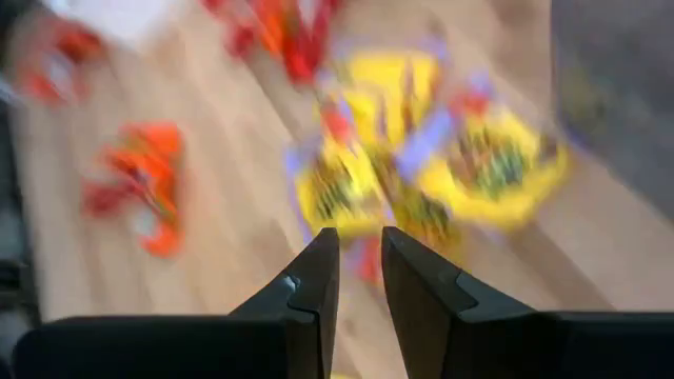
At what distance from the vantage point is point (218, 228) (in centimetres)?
26.6

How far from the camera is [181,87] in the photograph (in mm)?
320

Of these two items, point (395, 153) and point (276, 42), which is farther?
point (276, 42)

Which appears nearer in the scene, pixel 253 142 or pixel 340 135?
pixel 340 135

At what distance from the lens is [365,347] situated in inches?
7.94

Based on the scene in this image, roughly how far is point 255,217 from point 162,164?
0.104 meters

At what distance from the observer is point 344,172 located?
208 millimetres

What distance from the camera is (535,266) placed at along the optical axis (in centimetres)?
17.4

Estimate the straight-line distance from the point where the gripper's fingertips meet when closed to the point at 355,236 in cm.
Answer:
10.6

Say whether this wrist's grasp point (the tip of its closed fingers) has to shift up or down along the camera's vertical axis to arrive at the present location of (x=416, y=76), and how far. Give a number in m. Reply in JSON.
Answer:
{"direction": "up", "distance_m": 0.085}

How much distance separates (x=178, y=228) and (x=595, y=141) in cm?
29.0

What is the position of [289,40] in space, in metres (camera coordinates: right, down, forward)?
(-0.035, -0.111, 0.259)

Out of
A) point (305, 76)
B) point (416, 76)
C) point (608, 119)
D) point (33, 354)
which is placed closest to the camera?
point (33, 354)

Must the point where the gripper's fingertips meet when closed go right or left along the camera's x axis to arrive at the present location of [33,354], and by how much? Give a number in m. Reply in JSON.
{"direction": "left", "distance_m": 0.041}

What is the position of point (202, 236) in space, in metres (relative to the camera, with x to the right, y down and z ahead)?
(-0.106, 0.039, 0.272)

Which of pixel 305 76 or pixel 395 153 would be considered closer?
pixel 395 153

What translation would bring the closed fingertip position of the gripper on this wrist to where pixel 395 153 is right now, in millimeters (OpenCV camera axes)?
(24, -38, 89)

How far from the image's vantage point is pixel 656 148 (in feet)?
0.527

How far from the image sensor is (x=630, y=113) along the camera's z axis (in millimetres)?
170

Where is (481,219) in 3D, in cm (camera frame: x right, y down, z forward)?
(7.3, 1.6, 17.1)

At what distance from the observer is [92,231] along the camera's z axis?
33.3cm

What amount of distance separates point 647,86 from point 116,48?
0.467m

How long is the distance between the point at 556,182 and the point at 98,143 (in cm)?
40.9

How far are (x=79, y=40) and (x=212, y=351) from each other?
0.521 meters

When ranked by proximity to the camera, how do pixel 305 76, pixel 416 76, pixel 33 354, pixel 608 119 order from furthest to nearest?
1. pixel 305 76
2. pixel 416 76
3. pixel 608 119
4. pixel 33 354

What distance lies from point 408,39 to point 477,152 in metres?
0.098

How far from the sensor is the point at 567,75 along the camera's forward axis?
185mm
